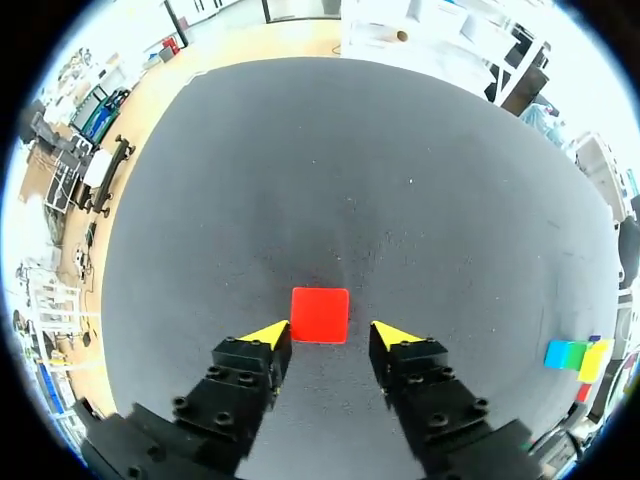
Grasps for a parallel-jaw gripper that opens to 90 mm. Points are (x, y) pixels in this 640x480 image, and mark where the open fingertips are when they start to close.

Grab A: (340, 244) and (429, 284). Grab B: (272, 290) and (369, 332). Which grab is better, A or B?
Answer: B

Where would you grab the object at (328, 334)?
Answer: [[278, 309], [362, 312]]

